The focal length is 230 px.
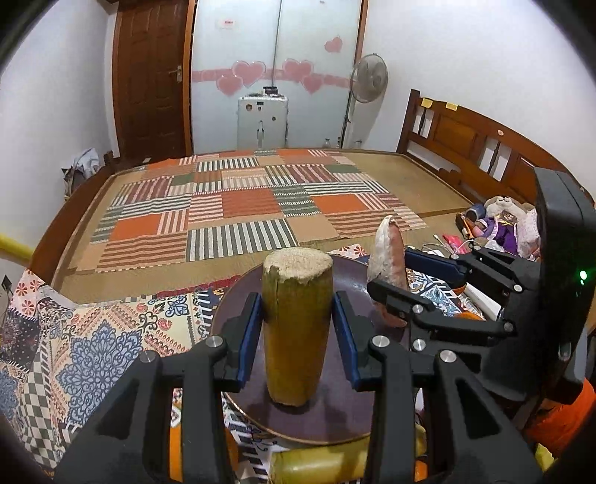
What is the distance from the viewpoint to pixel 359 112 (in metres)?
1.76

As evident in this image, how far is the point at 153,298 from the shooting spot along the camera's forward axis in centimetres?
41.3

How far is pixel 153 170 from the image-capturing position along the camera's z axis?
2.966ft

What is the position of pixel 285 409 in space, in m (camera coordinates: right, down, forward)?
(-0.010, 0.126, 0.136)

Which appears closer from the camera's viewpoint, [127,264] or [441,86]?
[127,264]

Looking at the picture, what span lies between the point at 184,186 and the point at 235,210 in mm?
290

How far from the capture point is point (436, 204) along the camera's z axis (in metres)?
0.91

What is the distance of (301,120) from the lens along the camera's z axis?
1892mm

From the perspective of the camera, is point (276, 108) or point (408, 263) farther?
point (276, 108)

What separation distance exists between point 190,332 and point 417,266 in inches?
8.55

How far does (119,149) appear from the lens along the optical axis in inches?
72.43

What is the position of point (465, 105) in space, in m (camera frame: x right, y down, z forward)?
(0.987, -0.796, 0.908)

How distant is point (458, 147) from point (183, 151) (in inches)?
99.68

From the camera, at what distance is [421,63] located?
1074mm

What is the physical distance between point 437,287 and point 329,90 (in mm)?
2088

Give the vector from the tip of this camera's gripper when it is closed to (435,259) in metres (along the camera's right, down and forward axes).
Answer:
(0.110, -0.019, 0.030)

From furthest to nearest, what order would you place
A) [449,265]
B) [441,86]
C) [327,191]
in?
[441,86], [327,191], [449,265]

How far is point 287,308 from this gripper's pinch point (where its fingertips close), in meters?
0.03

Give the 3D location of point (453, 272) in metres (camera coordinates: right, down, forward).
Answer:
(0.120, 0.025, 0.148)

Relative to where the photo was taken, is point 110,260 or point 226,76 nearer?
point 110,260

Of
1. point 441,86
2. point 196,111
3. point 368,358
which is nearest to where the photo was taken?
point 368,358

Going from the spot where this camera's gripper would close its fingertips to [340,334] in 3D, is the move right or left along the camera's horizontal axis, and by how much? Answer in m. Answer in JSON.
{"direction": "right", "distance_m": 0.018}

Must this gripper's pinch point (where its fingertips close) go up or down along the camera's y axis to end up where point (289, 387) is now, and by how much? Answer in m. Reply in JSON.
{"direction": "down", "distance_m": 0.057}

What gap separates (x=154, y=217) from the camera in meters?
0.63

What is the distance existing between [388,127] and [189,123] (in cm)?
162.9

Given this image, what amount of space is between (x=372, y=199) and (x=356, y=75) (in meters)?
1.10

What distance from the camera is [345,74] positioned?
5.595 ft
